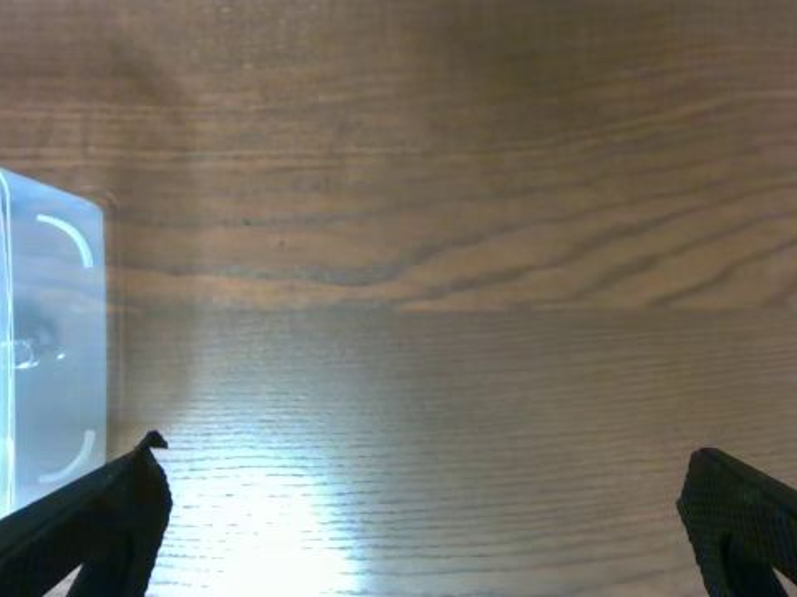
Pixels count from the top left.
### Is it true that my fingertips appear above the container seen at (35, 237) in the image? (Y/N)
N

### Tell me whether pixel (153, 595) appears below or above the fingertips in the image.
below

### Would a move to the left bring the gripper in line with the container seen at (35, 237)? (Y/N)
Y

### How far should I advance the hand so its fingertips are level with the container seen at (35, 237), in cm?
20.2 cm

